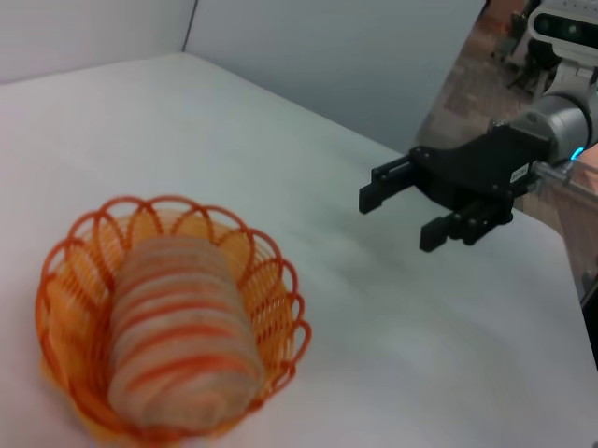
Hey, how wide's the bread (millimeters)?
About 61 mm, judging by the image.
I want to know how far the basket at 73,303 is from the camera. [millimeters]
Estimated at 284 mm.
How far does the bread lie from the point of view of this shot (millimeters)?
It's about 222 mm away.
